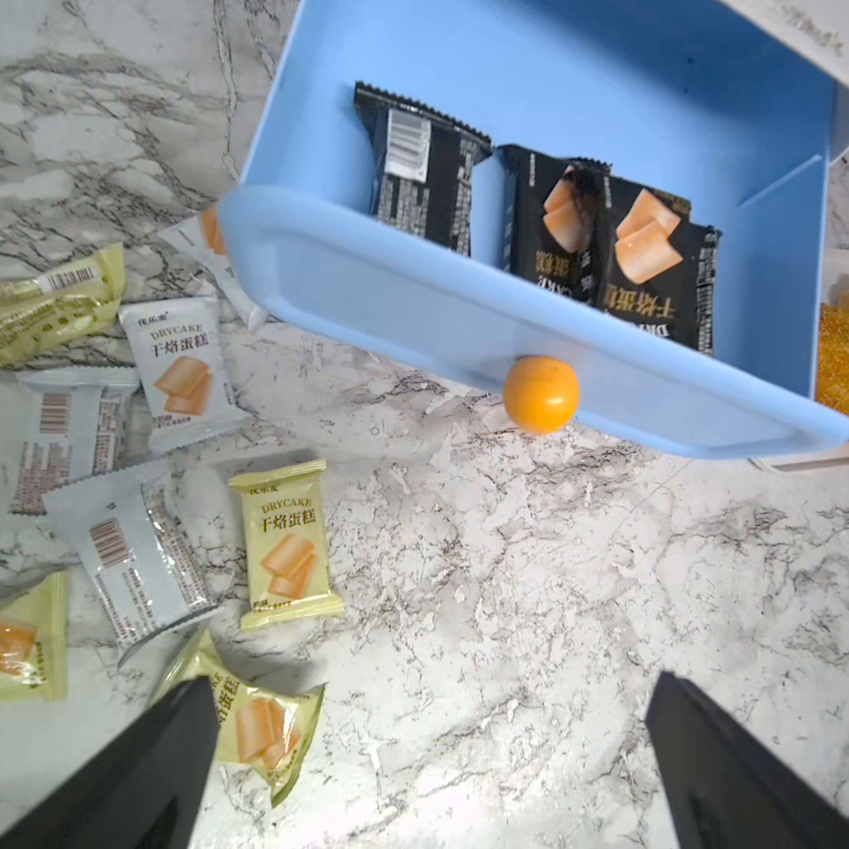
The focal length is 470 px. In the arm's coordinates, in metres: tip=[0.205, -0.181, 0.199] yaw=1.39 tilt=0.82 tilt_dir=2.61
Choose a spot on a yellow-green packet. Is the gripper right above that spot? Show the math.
Yellow-green packet: at (281, 497)
Going straight down, the gripper lands at: (309, 623)
Gap right in the picture: about -0.021 m
Gap up in the picture: about 0.064 m
Picture right, in the arm's axes = (cos(yaw), sin(yaw)) = (cos(1.39), sin(1.39)) = (0.180, 0.984)
Picture up, in the arm's axes = (-sin(yaw), cos(yaw)) = (-0.984, 0.180)
Move = gap right * picture right + gap up * picture up = -0.021 * (0.180, 0.984) + 0.064 * (-0.984, 0.180) = (-0.067, -0.009) m
Goal = tip + move = (0.205, -0.181) + (-0.067, -0.009) = (0.138, -0.190) m
Distance to move = sqrt((-0.067)^2 + (-0.009)^2) = 0.068 m
Lined up (within 0.02 m)? 0.068 >= 0.02, so no
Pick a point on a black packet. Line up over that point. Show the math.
Black packet: at (427, 148)
Going straight down, the gripper lands at: (309, 623)
Gap right in the picture: about 0.009 m
Gap up in the picture: about 0.152 m
Picture right, in the arm's axes = (cos(yaw), sin(yaw)) = (cos(1.39), sin(1.39)) = (0.180, 0.984)
Picture up, in the arm's axes = (-sin(yaw), cos(yaw)) = (-0.984, 0.180)
Move = gap right * picture right + gap up * picture up = 0.009 * (0.180, 0.984) + 0.152 * (-0.984, 0.180) = (-0.148, 0.036) m
Goal = tip + move = (0.205, -0.181) + (-0.148, 0.036) = (0.057, -0.145) m
Distance to move = sqrt((-0.148)^2 + 0.036^2) = 0.152 m
Lined up already (within 0.02 m)? 0.152 >= 0.02, so no
